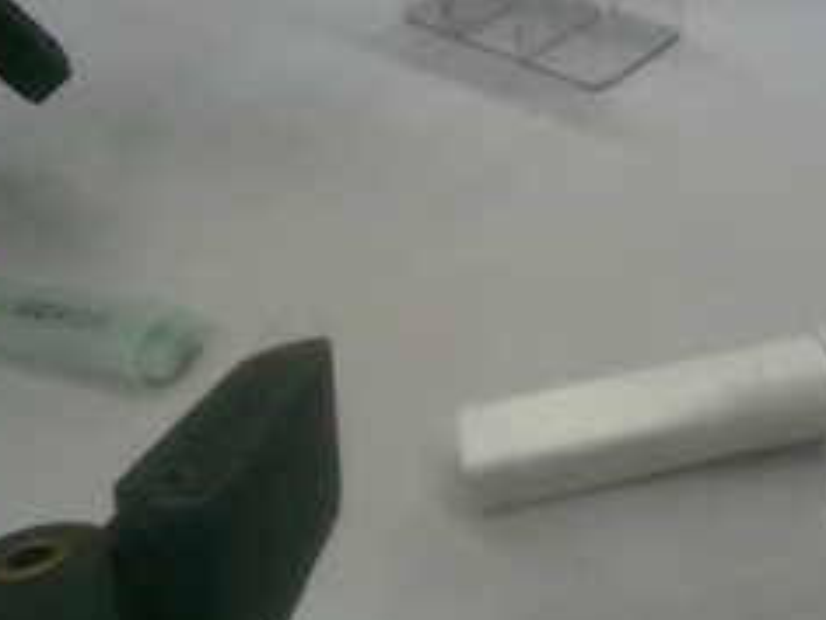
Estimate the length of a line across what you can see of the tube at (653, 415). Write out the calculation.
Real size ~ 2.4 cm
Opposite edges: (643, 368), (665, 471)
Apparent size = sqrt((665 - 643)**2 + (471 - 368)**2) = 105 px
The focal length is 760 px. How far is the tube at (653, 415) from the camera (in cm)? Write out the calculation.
Depth = focal length * real size / apparent size = 760 * 2.4 / 105 = 17.4 cm
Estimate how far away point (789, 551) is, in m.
0.169
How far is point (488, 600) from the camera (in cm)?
16.9
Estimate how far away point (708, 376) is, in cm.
17.5
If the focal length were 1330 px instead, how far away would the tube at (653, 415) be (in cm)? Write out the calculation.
Depth = focal length * real size / apparent size = 1330 * 2.4 / 105 = 30.4 cm
